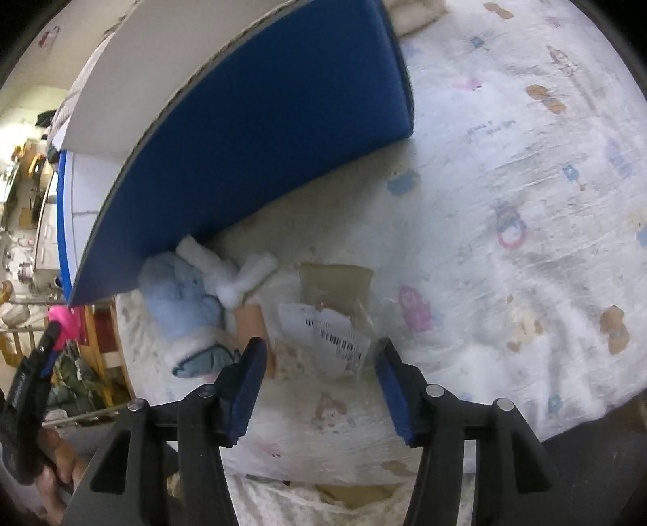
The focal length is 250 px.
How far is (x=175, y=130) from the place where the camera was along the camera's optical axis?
0.172 feet

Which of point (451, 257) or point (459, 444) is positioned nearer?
point (459, 444)

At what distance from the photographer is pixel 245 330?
173mm

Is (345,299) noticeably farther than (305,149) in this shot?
Yes

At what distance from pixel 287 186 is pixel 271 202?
0.023 metres

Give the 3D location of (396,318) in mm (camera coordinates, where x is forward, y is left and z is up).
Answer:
(128, -40, -20)

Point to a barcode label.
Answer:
(335, 320)

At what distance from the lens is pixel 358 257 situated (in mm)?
139

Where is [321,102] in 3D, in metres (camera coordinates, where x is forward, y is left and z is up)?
(0.070, 0.000, 0.061)

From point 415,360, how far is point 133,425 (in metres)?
0.131

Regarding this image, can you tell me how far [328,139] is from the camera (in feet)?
0.335

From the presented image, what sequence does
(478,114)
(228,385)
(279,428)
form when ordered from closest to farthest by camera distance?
(228,385) → (478,114) → (279,428)

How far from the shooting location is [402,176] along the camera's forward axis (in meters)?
0.127

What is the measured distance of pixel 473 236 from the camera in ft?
0.360

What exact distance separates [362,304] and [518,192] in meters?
0.111

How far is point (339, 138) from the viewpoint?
0.342ft

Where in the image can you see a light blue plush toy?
(188,299)

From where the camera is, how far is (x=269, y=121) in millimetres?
71

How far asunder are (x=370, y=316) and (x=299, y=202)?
8.6cm
